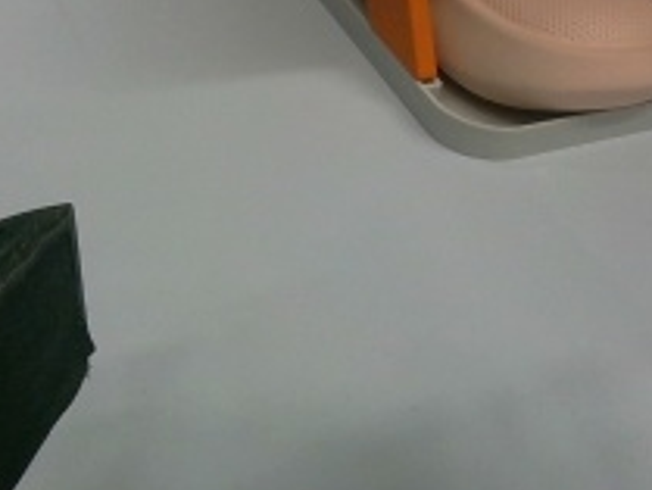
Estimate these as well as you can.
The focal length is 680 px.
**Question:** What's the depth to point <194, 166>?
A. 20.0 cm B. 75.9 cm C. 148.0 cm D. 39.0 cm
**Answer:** A

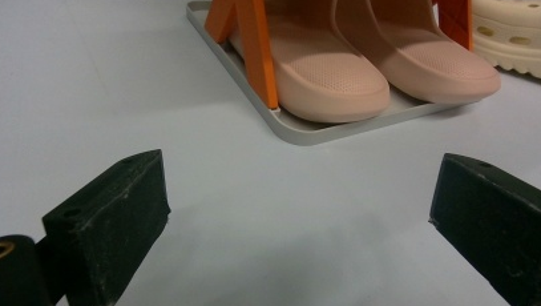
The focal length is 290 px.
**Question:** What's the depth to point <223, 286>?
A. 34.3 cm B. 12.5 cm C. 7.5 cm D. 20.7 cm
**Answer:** B

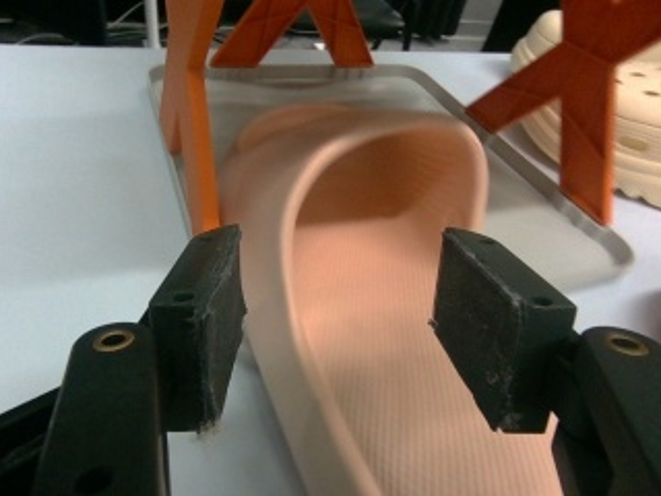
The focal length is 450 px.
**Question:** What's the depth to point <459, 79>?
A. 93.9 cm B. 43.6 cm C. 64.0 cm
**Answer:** B

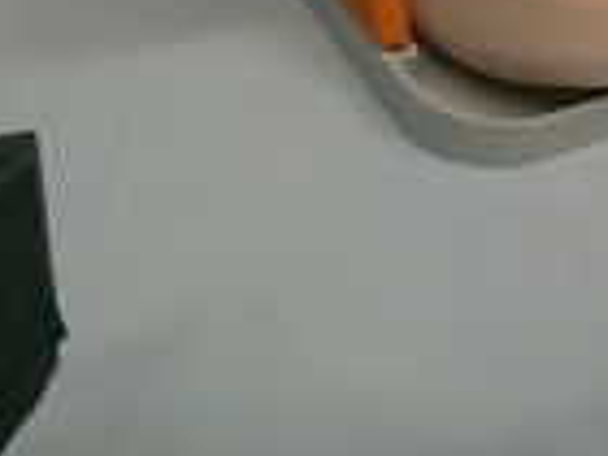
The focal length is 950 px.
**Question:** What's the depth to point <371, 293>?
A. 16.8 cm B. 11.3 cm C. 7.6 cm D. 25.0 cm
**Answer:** A

